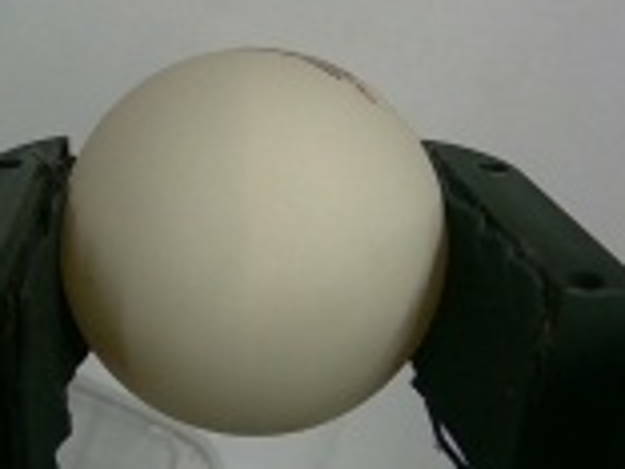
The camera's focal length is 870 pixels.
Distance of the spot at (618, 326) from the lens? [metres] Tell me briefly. Estimated at 0.066 m.
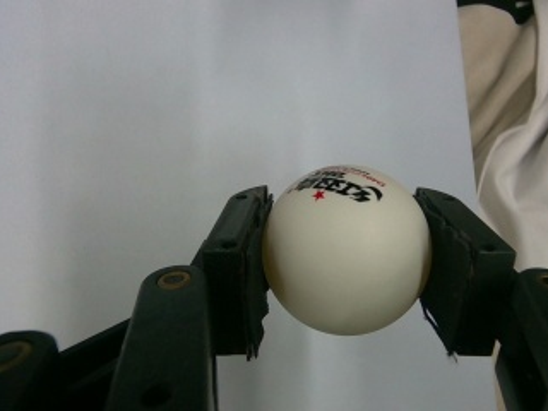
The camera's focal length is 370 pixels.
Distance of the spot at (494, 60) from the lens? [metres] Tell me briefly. Estimated at 0.241 m.
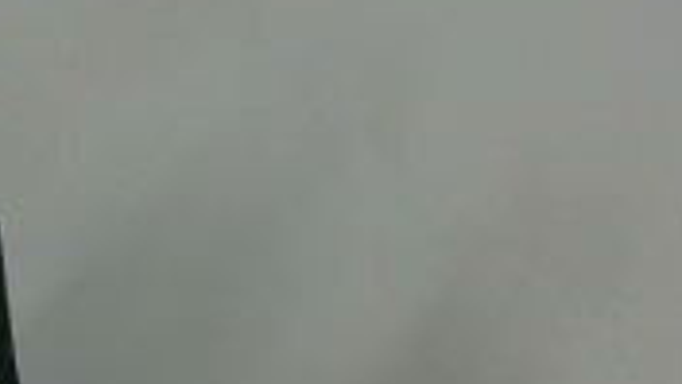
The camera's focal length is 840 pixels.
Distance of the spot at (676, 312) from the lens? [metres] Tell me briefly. Estimated at 0.237 m.
